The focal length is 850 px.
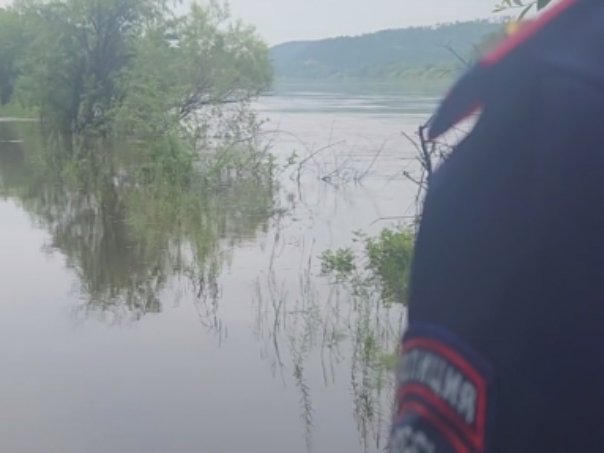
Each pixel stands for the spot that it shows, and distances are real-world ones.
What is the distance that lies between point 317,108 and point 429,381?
129ft

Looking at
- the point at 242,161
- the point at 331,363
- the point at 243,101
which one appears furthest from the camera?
the point at 243,101

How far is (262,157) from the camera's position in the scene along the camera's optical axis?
53.0 ft

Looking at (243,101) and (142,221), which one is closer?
(142,221)

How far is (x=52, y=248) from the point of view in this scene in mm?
10365

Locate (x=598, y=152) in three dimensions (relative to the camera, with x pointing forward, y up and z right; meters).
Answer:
(0.66, 0.06, 0.22)

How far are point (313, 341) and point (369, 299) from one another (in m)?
0.97

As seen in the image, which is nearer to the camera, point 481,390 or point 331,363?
point 481,390

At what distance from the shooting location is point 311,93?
61.3m

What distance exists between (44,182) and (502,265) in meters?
16.7

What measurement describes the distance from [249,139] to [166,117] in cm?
178

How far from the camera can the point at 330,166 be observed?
18.0 meters

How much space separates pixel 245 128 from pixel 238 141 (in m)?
2.03

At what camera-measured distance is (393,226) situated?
11549mm

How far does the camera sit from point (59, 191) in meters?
15.3

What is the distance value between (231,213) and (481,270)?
464 inches

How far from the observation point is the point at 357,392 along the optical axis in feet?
19.5

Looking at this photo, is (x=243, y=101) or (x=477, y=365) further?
(x=243, y=101)

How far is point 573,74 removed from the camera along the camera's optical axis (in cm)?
67

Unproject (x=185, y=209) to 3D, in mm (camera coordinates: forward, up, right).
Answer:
(12288, 254, -1699)

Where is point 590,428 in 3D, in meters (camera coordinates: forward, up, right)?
(0.69, -0.16, 0.23)

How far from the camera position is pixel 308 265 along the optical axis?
9.36 metres

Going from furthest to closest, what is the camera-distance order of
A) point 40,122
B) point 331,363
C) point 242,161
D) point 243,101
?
point 40,122 → point 243,101 → point 242,161 → point 331,363
